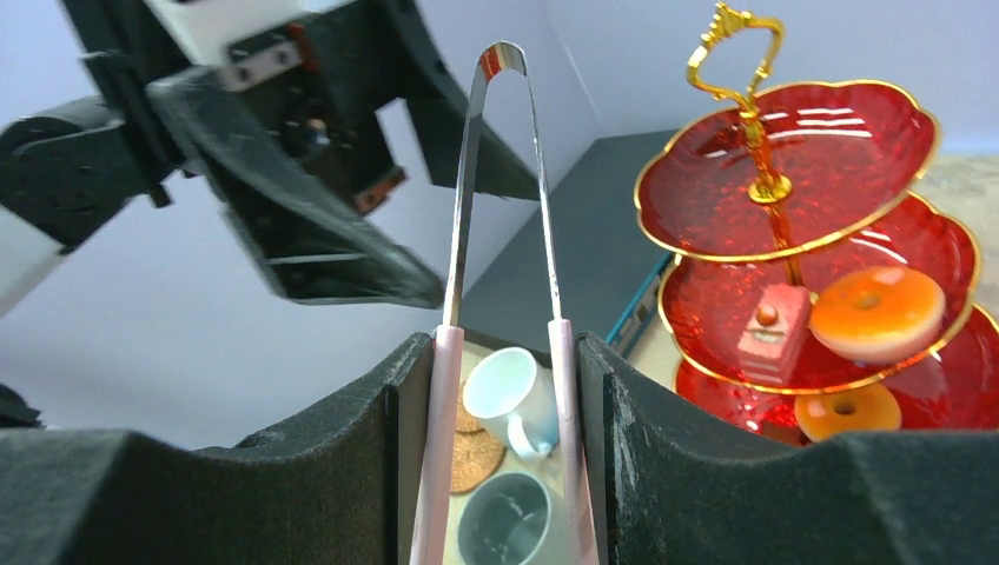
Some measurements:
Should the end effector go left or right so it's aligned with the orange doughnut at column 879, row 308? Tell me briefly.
Right.
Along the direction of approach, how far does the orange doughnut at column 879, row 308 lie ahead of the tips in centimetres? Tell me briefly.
10 cm more.
